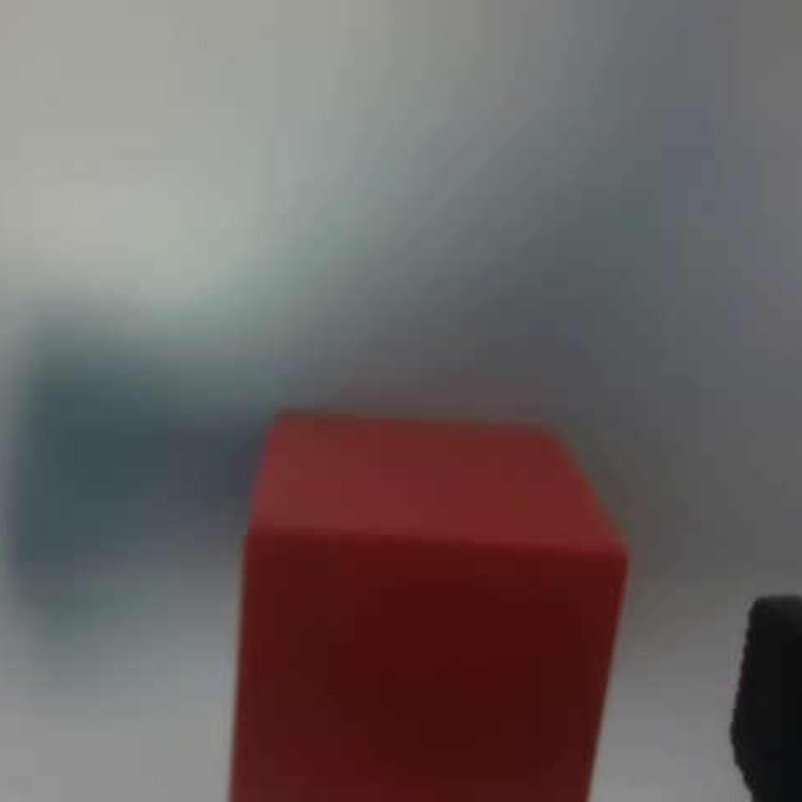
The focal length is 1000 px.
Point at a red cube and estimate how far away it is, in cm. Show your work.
Location: (435, 567)
Endpoints: (244, 605), (616, 628)
Span in pixels = sqrt((616 - 244)^2 + (628 - 605)^2) = 373 px
Physical span ≈ 3.9 cm
Depth = focal length * physical span / span in pixels = 1000 * 3.9 / 373 = 10.5 cm
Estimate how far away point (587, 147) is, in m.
0.13
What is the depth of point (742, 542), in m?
0.14
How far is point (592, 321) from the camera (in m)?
0.13
